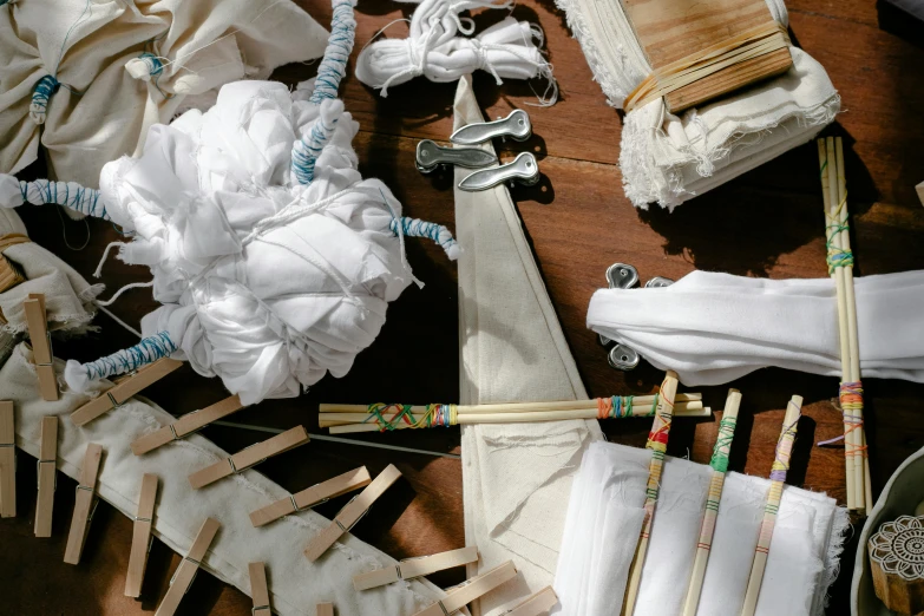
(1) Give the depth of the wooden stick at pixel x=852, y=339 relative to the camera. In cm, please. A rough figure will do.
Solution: Approximately 62 centimeters.
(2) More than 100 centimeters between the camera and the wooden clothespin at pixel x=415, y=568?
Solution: Nope.
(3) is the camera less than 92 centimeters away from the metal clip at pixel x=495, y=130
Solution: Yep.
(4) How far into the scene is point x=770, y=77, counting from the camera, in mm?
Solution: Approximately 607 millimeters.
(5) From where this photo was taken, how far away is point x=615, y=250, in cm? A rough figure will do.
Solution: Approximately 65 centimeters.
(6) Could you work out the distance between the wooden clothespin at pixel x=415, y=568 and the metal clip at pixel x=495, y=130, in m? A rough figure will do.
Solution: Approximately 0.26 meters.
